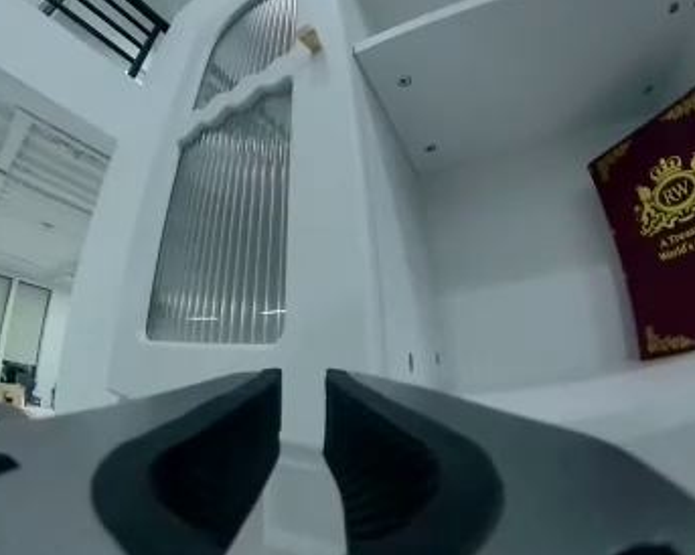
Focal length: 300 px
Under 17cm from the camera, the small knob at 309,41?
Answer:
no
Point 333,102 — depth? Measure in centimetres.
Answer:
21.9cm
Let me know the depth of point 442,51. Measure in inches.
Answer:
9.8in
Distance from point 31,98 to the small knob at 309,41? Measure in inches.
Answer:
67.6in
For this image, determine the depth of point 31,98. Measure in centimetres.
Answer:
84.2cm
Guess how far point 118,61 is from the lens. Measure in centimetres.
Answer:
141.3cm
